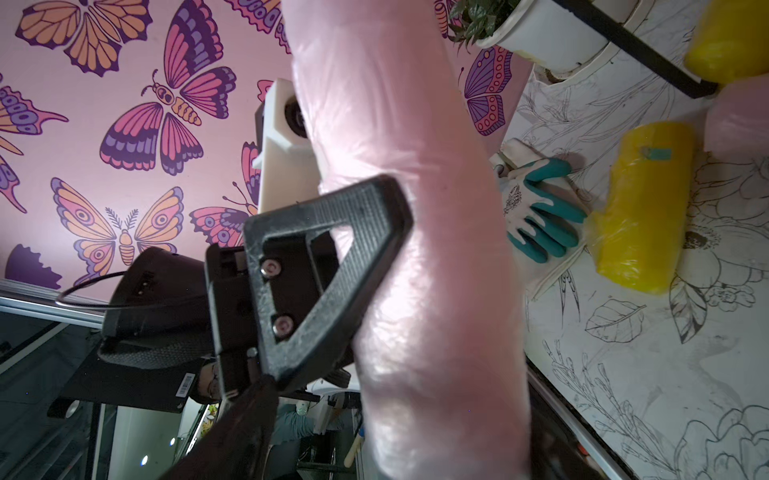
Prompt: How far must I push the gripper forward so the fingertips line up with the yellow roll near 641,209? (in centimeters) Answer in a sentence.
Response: Along the gripper's pointing direction, the yellow roll near 641,209 lies ahead of the fingertips by 15.7 centimeters.

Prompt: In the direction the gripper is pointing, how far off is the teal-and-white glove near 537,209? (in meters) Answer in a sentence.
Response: Only counting the approach direction, the teal-and-white glove near 537,209 is forward of the fingertip plane by 0.277 meters.

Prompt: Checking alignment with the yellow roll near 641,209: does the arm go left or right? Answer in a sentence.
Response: To reach the yellow roll near 641,209, the hand has to go right.

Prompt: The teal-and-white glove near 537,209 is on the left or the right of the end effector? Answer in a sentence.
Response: To grasp the teal-and-white glove near 537,209, the jaws have to slide right.

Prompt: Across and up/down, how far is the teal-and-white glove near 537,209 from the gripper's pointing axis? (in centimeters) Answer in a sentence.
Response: To center the teal-and-white glove near 537,209 on the tool axis, the gripper moves 21.1 centimeters to the right and 4.4 centimeters down.

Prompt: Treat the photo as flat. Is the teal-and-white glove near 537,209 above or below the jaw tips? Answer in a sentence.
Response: In the photo, the teal-and-white glove near 537,209 is above the jaw tips.

